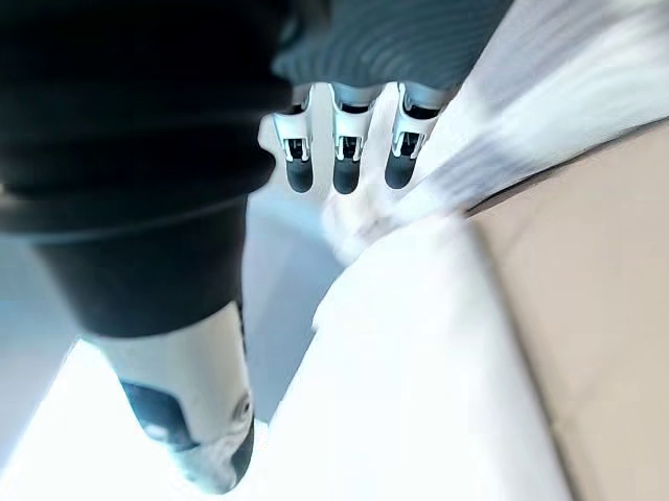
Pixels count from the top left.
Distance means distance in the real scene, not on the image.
the spot at (218, 223) ↔ the spot at (394, 21) distance	5 cm
closer to camera (the spot at (370, 51) vs the spot at (451, 88))	the spot at (370, 51)
the spot at (29, 454) distance to camera	132 cm
viewer distance to the spot at (199, 282)	7 cm
range to the spot at (184, 229)	6 cm
the spot at (218, 223) z distance from camera	7 cm
the spot at (370, 51) to the spot at (29, 454) dist	198 cm
